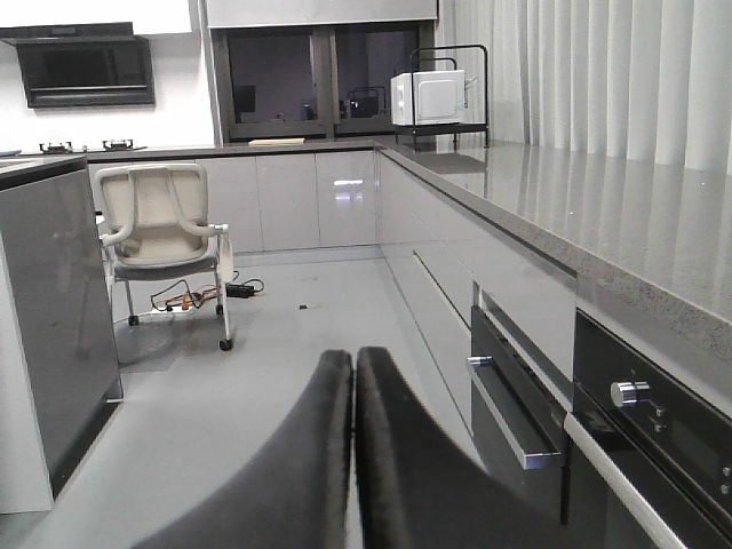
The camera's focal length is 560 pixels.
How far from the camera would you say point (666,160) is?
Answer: Around 167 centimetres.
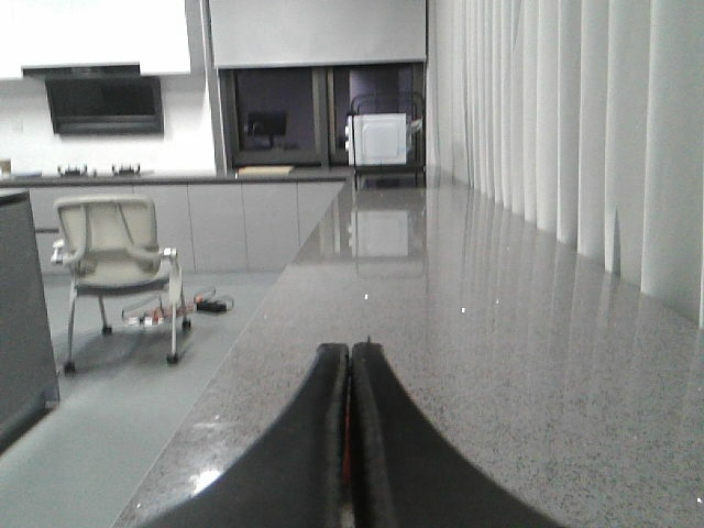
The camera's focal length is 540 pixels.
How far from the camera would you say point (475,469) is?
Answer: Around 8 centimetres.
